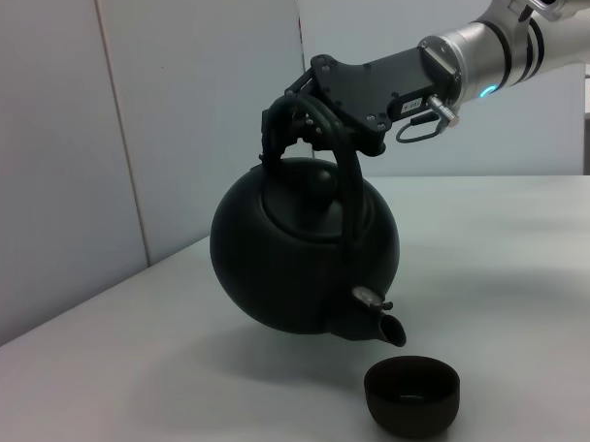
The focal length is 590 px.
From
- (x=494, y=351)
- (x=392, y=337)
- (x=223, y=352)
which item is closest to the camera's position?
(x=392, y=337)

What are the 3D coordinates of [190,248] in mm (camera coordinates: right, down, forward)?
(-124, 33, 704)

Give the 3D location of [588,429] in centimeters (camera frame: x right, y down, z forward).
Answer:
(15.2, 10.9, 30.9)

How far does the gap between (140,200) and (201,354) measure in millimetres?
253

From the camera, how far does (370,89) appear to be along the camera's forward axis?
1.238 ft

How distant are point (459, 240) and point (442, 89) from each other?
0.825 ft

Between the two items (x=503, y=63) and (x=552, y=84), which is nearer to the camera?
(x=503, y=63)

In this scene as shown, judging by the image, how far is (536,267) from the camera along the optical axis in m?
0.52

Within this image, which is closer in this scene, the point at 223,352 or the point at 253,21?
the point at 223,352

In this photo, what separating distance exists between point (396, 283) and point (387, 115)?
19.1 centimetres

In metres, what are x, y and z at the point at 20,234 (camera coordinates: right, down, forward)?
(-0.240, 0.012, 0.522)

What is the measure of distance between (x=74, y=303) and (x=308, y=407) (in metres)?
0.31

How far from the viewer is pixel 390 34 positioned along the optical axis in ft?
2.82

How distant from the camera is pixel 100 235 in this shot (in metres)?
0.60

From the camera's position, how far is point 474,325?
17.05 inches

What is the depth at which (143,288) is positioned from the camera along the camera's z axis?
1.947ft

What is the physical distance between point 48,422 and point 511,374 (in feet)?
0.96

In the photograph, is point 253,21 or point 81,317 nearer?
point 81,317

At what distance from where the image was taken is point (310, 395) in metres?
0.37

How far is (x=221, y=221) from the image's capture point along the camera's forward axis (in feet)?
1.21

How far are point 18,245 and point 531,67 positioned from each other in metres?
0.44

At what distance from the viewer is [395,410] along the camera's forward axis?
303 millimetres

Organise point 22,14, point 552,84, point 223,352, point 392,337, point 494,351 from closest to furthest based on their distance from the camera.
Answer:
point 392,337, point 494,351, point 223,352, point 22,14, point 552,84
